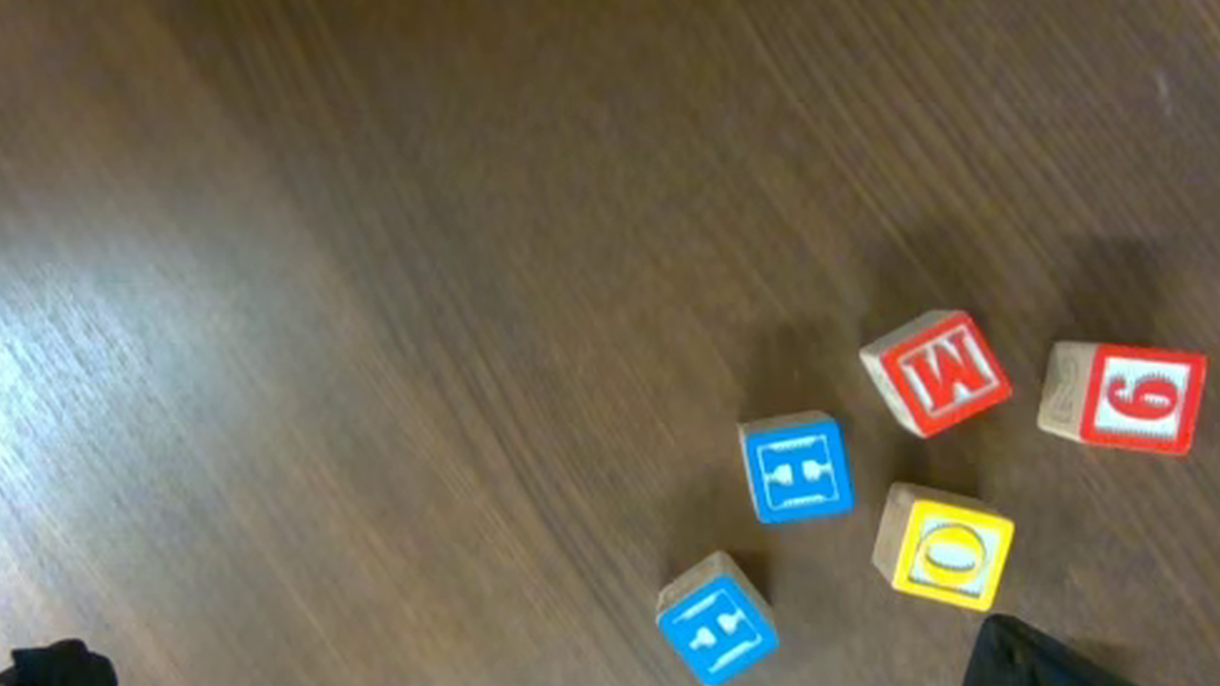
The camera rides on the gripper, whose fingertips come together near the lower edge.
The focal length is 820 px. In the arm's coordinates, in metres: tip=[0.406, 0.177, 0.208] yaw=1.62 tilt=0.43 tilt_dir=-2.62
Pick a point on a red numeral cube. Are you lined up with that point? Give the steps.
Red numeral cube: pixel (1128, 399)
Going straight down, the gripper lands at: (631, 443)
Gap right in the image ≈ 0.149 m
Gap up in the image ≈ 0.023 m
Image right, in the arm's axes = (cos(yaw), sin(yaw)) = (cos(1.62), sin(1.62)) = (-0.049, 0.999)
Image up, in the arm's axes = (-sin(yaw), cos(yaw)) = (-0.999, -0.049)
Move = gap right * image right + gap up * image up = 0.149 * (-0.049, 0.999) + 0.023 * (-0.999, -0.049) = (-0.030, 0.148) m
New position = tip + move = (0.406, 0.177) + (-0.030, 0.148) = (0.376, 0.325) m
Distance to move = sqrt((-0.030)^2 + 0.148^2) = 0.151 m
Lined up (within 0.02 m)? 0.151 >= 0.02, so no
